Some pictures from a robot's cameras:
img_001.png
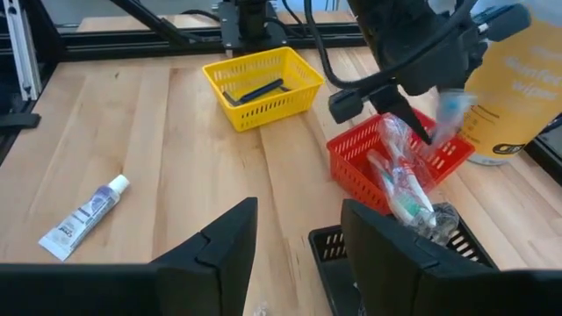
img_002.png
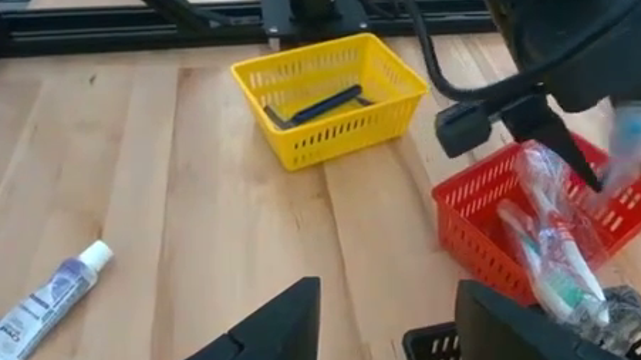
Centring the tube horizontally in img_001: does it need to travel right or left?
Right.
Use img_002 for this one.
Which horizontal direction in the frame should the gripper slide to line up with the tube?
Left.
